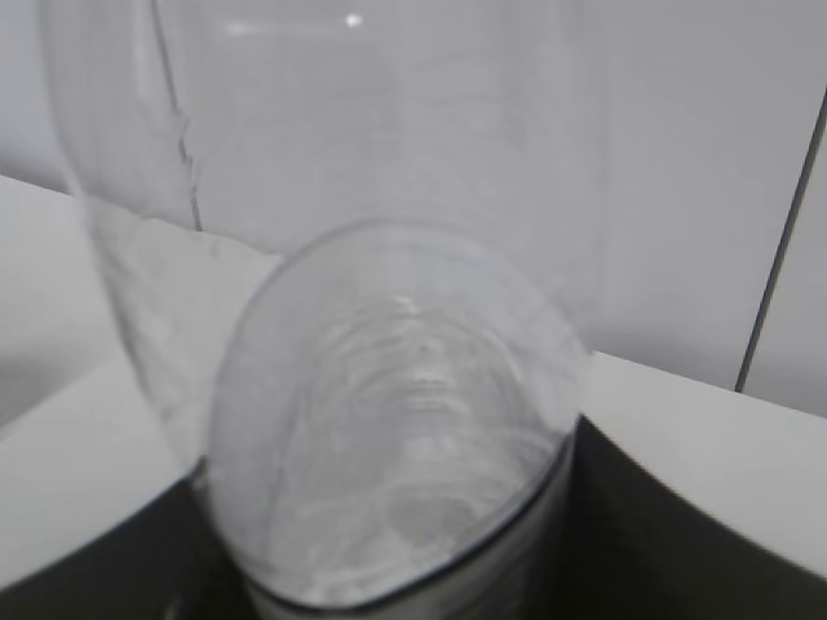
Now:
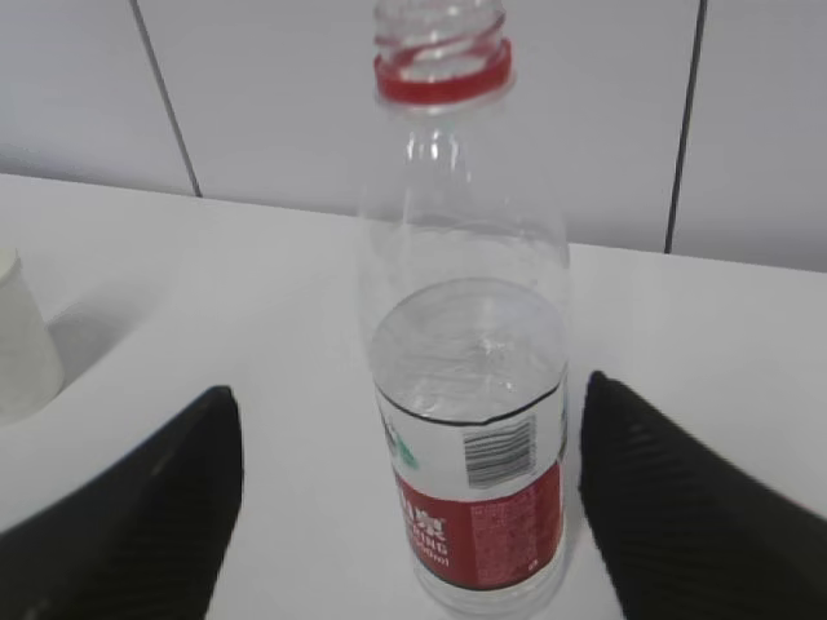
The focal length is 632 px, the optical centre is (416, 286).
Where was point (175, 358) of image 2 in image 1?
[106, 431]
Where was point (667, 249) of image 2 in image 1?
[738, 387]
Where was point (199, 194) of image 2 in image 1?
[199, 228]
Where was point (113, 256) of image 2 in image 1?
[80, 287]
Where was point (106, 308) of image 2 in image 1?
[51, 350]
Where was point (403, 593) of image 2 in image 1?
out of view
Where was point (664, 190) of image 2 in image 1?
[746, 313]
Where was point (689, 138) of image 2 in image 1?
[789, 255]
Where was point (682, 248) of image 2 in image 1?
[759, 387]
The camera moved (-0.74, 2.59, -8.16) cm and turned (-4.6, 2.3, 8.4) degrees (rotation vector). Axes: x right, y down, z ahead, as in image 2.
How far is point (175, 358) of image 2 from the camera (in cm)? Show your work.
In image 1: (106, 431)
Lens distortion: small
Without the rotation = (106, 431) rotated by (4.6, -2.3, -8.4) degrees = (101, 426)
Disparity in x = 101 - 175 = -74 px
Pixels from centre = 101 - 416 = -315 px
Depth = (focal length * move right - pixels from centre * move ahead) / disparity = (632 * (-0.74) - (-315) * (-8.16)) / (-74) = (-467.68 - 2570.4) / (-74) = -3038.08 / (-74) = 41.1 cm
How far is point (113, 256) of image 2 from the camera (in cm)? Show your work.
In image 1: (80, 287)
Lens distortion: small
Without the rotation = (80, 287) rotated by (4.6, -2.3, -8.4) degrees = (47, 288)
Disparity in x = 47 - 113 = -66 px
Pixels from centre = 47 - 416 = -369 px
Depth = (focal length * move right - pixels from centre * move ahead) / disparity = (632 * (-0.74) - (-369) * (-8.16)) / (-66) = (-467.68 - 3011.04) / (-66) = -3478.72 / (-66) = 52.7 cm
